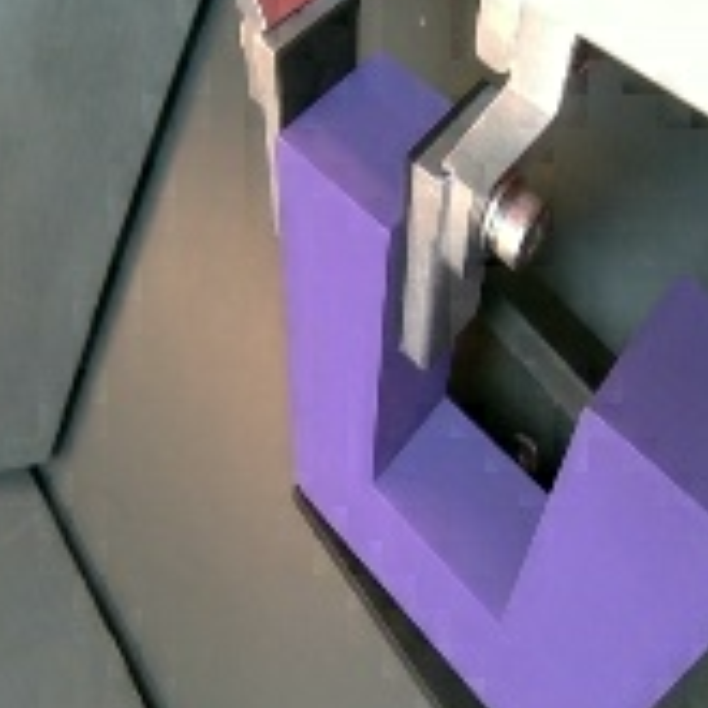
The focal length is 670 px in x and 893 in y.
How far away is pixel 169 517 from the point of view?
1.028 ft

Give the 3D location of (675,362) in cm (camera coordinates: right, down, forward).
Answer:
(5.2, 0.1, 10.9)

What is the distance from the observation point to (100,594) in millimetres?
345

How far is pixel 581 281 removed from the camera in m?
0.205

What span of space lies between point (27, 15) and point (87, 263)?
0.084 meters

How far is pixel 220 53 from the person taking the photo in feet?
0.940

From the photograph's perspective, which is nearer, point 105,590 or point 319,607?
point 319,607

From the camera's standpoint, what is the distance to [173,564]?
31.2 centimetres

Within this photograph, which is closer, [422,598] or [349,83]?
[349,83]

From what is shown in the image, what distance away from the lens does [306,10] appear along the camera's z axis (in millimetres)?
132

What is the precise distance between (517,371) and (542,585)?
84mm

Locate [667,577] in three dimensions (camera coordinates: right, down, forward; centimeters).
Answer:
(5.0, 2.7, 10.7)

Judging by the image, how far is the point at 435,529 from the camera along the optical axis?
0.544 feet

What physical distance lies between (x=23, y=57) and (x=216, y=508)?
16.8 centimetres

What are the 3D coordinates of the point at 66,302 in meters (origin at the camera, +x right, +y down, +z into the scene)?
(-0.141, -0.019, 0.325)

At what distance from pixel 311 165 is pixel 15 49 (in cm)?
21.8

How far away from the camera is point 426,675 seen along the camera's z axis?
195 millimetres

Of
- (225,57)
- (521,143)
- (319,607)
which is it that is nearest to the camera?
(521,143)

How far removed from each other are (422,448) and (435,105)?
0.068 meters

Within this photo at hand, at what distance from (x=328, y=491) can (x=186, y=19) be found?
17.8cm

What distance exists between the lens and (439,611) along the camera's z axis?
0.173 metres

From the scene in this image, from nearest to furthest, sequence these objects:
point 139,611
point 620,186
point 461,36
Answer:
point 620,186 → point 461,36 → point 139,611

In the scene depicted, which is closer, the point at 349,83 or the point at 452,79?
the point at 349,83
